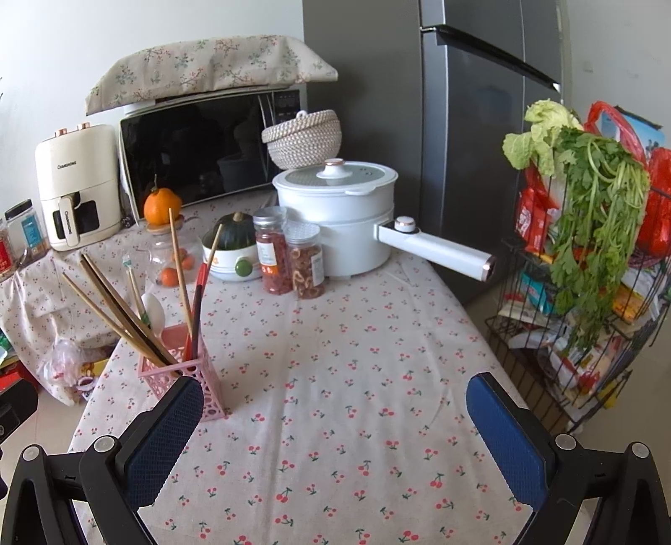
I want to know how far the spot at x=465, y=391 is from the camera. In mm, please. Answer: The camera is 350 mm from the spot at x=465, y=391.
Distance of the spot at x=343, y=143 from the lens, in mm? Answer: 893 mm, roughly.
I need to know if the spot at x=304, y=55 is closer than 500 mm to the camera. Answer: no
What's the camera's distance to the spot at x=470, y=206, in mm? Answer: It's roughly 752 mm from the lens.
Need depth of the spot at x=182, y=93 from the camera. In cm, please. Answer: Roughly 51.2 cm.
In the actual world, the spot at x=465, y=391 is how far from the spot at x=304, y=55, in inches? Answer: ~30.1 in
